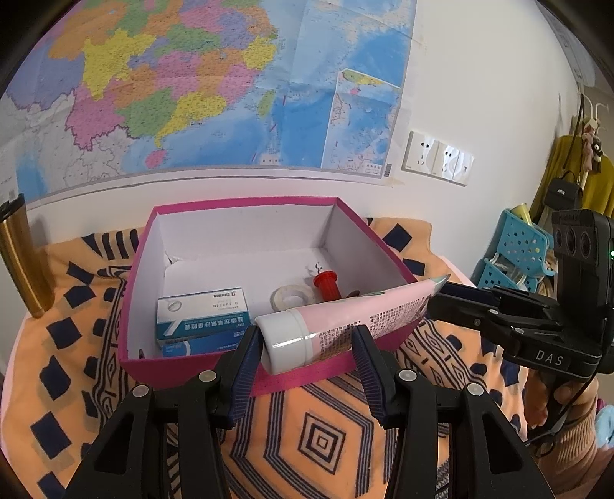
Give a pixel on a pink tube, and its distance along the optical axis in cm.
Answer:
[368, 315], 12.9 cm

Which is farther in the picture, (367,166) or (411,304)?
(367,166)

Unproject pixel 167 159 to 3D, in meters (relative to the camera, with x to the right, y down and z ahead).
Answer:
(-0.214, -0.169, 0.285)

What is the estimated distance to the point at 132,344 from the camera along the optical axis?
0.15 m

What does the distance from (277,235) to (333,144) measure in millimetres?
183

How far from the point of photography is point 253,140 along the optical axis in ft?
1.04

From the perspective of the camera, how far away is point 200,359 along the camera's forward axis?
0.464 feet

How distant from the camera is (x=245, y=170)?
34.3 cm

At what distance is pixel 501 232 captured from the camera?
26.94 inches

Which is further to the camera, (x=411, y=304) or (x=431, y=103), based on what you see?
(x=431, y=103)

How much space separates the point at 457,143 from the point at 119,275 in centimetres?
73.8

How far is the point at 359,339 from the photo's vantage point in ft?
0.35

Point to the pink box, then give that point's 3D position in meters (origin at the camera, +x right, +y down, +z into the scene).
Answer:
[246,202], at (-0.090, -0.099, 0.327)

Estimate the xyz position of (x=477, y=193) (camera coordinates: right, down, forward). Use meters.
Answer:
(0.501, -0.226, 0.540)

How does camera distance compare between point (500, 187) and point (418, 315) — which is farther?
point (500, 187)

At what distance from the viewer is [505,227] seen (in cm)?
65.0

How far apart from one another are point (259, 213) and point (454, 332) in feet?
1.21

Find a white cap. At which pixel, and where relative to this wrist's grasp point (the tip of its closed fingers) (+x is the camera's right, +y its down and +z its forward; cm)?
(286,340), offset (-1.0, -0.2, -2.3)

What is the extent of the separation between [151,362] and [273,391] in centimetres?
13.6

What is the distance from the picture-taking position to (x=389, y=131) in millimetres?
368
